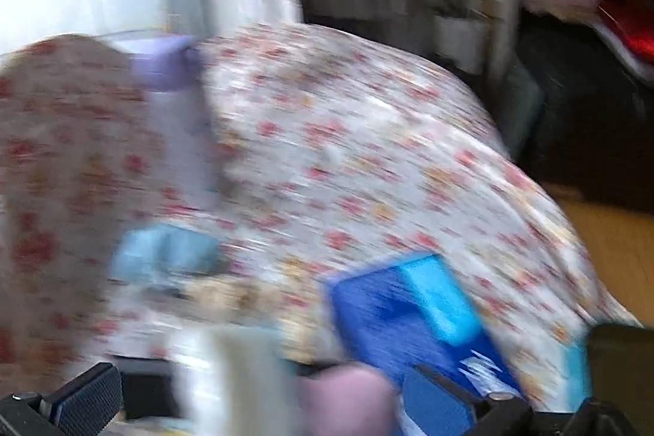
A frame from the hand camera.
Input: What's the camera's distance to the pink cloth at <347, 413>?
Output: Approximately 0.219 metres
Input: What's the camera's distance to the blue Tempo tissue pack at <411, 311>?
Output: Approximately 0.283 metres
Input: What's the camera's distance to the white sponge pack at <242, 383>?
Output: Approximately 0.194 metres
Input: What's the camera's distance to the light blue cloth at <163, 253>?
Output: Approximately 0.370 metres
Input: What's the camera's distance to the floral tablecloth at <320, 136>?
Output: Approximately 0.533 metres
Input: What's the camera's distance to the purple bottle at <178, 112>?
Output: Approximately 0.392 metres
